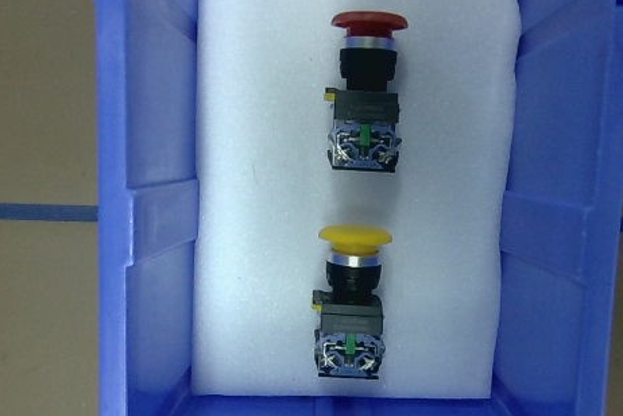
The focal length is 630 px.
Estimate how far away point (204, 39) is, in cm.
33.3
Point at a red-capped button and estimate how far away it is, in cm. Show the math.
Position in the image: (360, 22)
Edges: (332, 24), (406, 24)
Span in pixels = 406 − 332 = 74 px
True span ≈ 3.7 cm
Depth = focal length × true span / span in pixels = 630 × 3.7 / 74 = 31.5 cm
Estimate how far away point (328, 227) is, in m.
0.336
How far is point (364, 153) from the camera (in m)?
0.313
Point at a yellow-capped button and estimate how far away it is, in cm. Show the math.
Position in the image: (351, 238)
Edges: (325, 239), (391, 239)
Span in pixels = 391 − 325 = 66 px
True span ≈ 3.4 cm
Depth = focal length × true span / span in pixels = 630 × 3.4 / 66 = 32.5 cm
